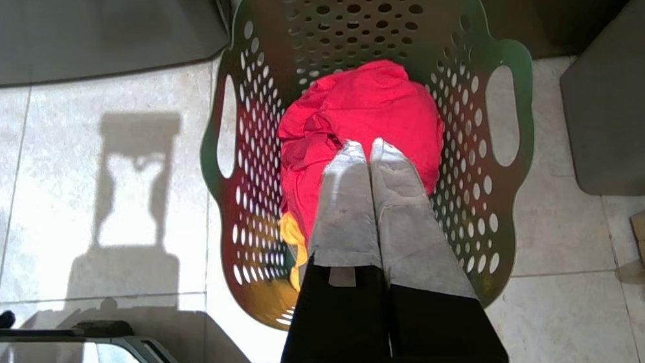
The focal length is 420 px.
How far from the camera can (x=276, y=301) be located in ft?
1.501

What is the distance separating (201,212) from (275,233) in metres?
0.175

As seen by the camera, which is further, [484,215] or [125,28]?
[125,28]

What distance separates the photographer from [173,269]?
0.675m

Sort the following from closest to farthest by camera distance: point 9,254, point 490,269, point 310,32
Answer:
point 490,269 → point 310,32 → point 9,254

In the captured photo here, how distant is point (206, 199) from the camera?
704mm

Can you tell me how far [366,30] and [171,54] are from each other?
354 millimetres

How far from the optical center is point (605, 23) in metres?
0.643

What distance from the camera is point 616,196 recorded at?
0.691m

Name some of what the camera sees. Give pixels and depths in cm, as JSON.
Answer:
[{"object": "red clothes", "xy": [363, 106], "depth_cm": 56.5}, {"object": "basket", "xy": [500, 54], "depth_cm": 40.2}]

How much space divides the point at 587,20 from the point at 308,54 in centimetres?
43.9

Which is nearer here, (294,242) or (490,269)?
(490,269)

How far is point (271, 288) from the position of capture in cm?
49.1

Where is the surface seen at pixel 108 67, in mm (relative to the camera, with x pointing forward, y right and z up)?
(731, -373, 198)

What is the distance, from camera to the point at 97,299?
0.668 metres

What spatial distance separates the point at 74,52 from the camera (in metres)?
0.678

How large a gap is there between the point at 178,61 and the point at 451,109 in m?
0.486

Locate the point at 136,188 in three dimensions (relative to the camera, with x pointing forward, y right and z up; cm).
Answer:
(71.3, -31.3, -1.1)
